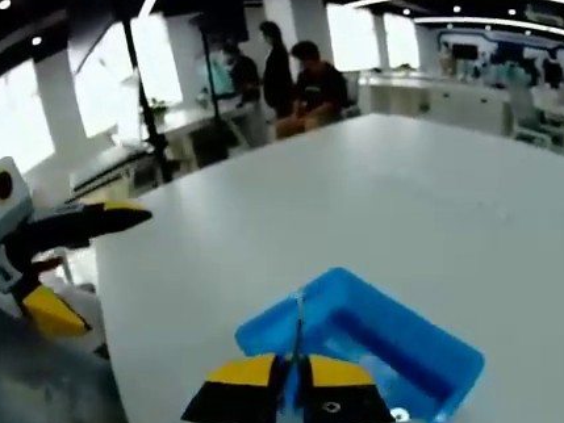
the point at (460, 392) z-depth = 12.8 cm
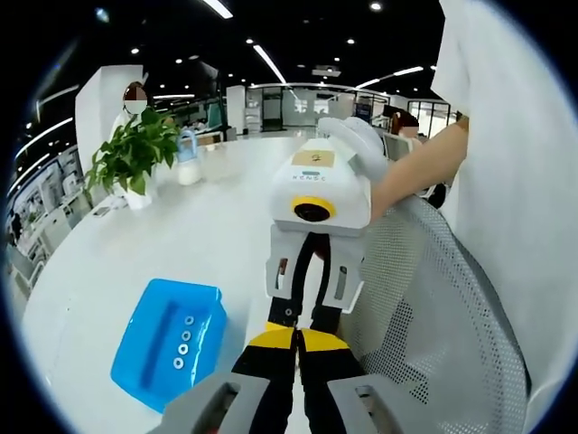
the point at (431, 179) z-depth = 20.1 cm
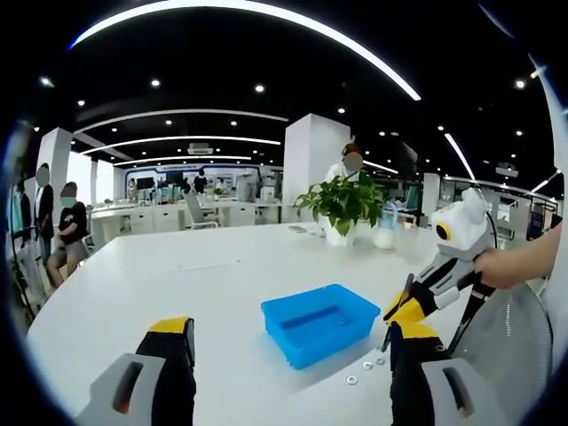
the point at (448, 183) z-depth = 392.5 cm
